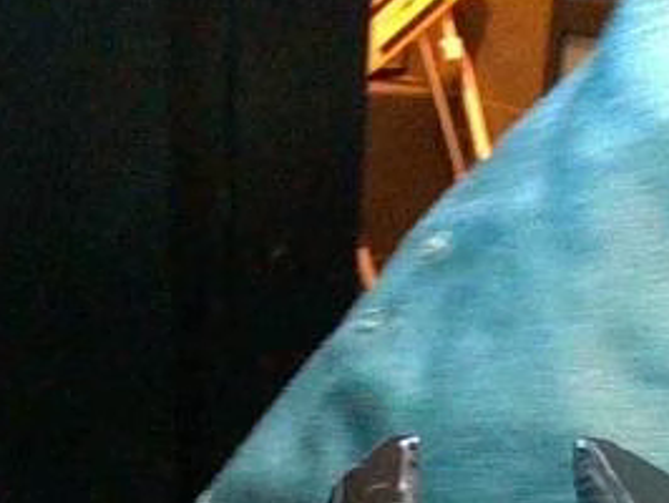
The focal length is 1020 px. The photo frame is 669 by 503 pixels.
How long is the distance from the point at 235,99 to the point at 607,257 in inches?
19.48

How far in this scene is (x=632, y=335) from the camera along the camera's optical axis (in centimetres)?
13.1

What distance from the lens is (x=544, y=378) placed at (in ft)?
0.428

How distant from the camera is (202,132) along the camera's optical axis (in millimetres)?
612

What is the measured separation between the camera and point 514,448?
0.414 ft

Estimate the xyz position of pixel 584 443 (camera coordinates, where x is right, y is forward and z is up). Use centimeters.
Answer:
(2.6, 10.4, -2.0)

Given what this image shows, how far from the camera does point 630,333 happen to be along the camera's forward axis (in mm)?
131

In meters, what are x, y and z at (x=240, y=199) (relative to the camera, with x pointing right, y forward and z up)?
(-0.057, 0.633, 0.030)

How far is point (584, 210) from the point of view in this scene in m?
0.144

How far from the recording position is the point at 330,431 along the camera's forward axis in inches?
6.19

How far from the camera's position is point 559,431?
125 millimetres

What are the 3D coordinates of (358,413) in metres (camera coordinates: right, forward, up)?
(0.004, 0.153, -0.025)

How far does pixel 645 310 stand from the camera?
0.132m
